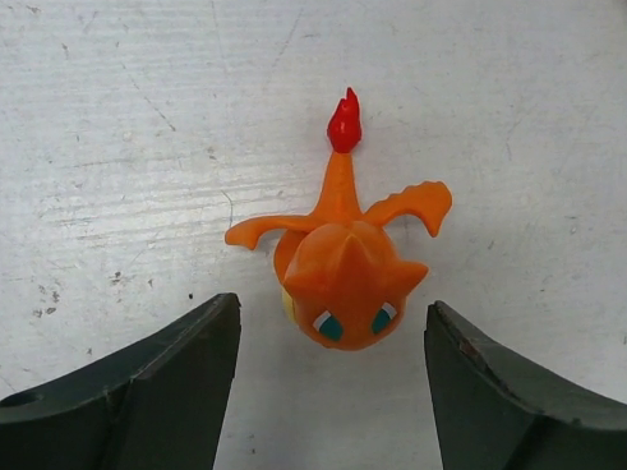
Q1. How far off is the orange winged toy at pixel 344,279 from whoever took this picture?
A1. approximately 13.4cm

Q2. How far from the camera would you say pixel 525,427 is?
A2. approximately 6.2cm

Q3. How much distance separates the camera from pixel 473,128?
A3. approximately 20.1cm

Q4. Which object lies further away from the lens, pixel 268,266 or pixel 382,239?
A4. pixel 268,266

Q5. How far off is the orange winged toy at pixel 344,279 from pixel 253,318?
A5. approximately 6.9cm

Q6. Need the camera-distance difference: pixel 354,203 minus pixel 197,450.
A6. approximately 7.4cm

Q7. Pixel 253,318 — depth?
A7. approximately 19.3cm

